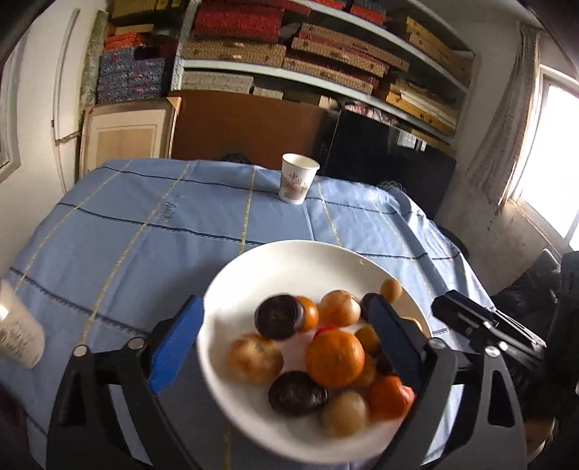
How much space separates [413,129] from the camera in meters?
1.146

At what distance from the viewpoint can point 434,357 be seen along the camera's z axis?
0.060m

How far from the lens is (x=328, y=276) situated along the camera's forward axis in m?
0.286

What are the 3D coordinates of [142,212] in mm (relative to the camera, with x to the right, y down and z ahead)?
(-236, -42, 309)

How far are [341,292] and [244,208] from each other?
23.4 centimetres

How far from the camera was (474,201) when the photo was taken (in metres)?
1.115

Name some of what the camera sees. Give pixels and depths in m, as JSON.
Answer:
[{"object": "table", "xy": [145, 231], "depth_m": 0.279}, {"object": "white paper cup", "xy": [298, 178], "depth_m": 0.402}, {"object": "white bowl", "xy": [253, 275], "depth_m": 0.242}]

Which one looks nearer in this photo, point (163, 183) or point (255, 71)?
point (163, 183)

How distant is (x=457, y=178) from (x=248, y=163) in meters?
1.472

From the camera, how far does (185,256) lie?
0.873 feet

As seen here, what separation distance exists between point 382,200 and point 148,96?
134.3 cm

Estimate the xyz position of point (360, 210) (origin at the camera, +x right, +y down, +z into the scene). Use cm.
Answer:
(17.2, -6.4, 49.4)

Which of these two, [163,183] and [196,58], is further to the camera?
[196,58]

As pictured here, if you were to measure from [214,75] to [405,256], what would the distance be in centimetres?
123.0

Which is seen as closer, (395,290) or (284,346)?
(284,346)

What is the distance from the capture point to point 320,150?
1193mm

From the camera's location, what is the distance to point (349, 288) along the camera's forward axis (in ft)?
0.927

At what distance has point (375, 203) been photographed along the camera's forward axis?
549 mm
